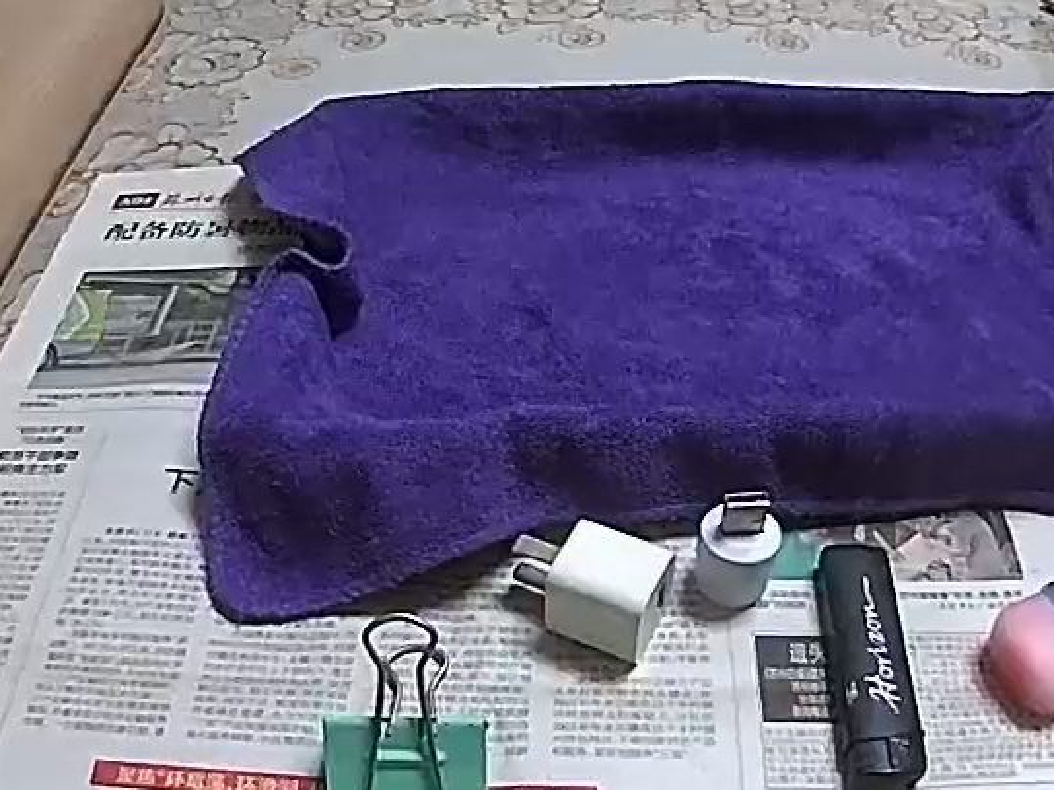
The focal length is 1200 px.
Input: To reach where the purple towel at (712, 308) sits, must the green binder clip move closer to the camera or farther from the camera? Answer in JSON.
Output: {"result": "farther"}
Input: Considering the location of the pink-and-blue case at (1053, 643), what displacement along the camera's left/right, up/down and forward/back would the green binder clip at (405, 736) need to reach it? [centimeters] Positive means right and up and forward. Answer in JSON.
Output: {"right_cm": 17.6, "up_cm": 2.0, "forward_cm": 1.5}
Input: quick one: in the image, would the pink-and-blue case at (1053, 643) go down or up to get to the purple towel at (712, 308)? Answer in JSON.
Output: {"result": "up"}
Input: So if the small white adapter at (736, 551) were to go to where the green binder clip at (405, 736) is, what's that move in the camera's left/right, up/down and forward/back? [centimeters] Positive means right and up and forward. Answer in JSON.
Output: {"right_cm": -8.8, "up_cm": -4.5, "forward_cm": -3.5}
Input: The pink-and-blue case at (1053, 643) is fixed in place; which horizontal direction should the purple towel at (712, 308) be shifted to reach it? Answer in JSON.
Output: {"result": "right"}
Input: Seen from the wrist camera, is moving the green binder clip toward the white charger plug a move to the right or to the left? Answer in JSON.
Output: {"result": "right"}
Input: At a 1cm opening, is the white charger plug too wide for the gripper fingers? Answer in JSON.
Output: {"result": true}
